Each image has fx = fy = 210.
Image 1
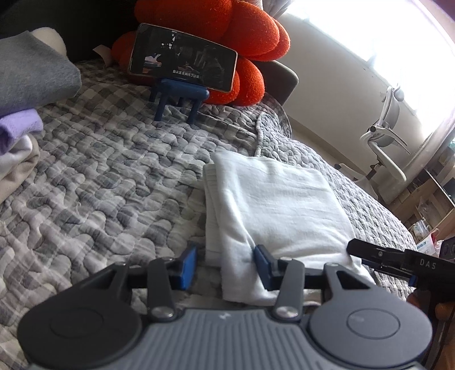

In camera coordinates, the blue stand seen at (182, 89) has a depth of 246 millimetres.
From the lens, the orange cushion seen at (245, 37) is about 294 millimetres away.
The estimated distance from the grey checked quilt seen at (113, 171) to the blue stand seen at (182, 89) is 141 millimetres.
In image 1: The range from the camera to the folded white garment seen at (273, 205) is 190 millimetres.
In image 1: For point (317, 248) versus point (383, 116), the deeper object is point (383, 116).
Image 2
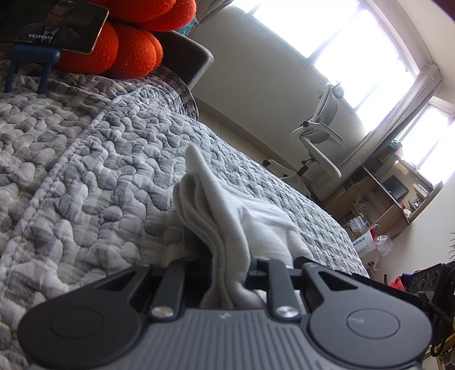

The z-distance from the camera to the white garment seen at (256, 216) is 198 millimetres.
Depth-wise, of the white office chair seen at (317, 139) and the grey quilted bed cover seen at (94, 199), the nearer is the grey quilted bed cover.
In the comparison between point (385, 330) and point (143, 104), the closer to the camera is point (385, 330).
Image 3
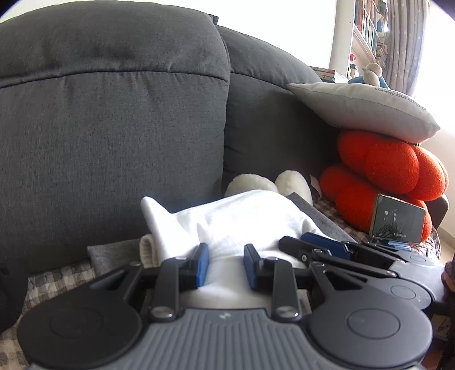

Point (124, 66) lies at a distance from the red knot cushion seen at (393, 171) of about 546 millimetres.
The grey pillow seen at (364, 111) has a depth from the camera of 367 millimetres.
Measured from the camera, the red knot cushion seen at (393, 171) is 347 millimetres away.
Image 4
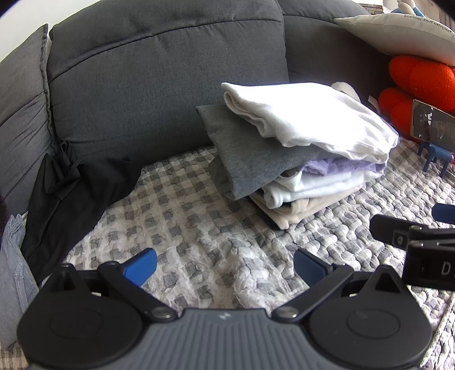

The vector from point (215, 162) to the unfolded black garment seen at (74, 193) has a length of 286 millimetres.
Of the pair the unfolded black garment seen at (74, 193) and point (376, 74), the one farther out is point (376, 74).
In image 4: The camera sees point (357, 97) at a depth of 355 millimetres.
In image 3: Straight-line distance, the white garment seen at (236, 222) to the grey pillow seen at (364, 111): 419 millimetres.
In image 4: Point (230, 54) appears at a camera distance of 368 millimetres.
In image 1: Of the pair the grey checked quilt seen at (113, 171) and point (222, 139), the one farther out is point (222, 139).
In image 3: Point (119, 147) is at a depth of 262 millimetres.
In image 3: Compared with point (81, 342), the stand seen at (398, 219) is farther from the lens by 269 millimetres.
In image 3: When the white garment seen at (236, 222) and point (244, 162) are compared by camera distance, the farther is point (244, 162).
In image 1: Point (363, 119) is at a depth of 1732 millimetres.
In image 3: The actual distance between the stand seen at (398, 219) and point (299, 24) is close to 919 millimetres.
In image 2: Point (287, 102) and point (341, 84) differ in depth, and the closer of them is point (341, 84).
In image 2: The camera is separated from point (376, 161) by 2105 millimetres.
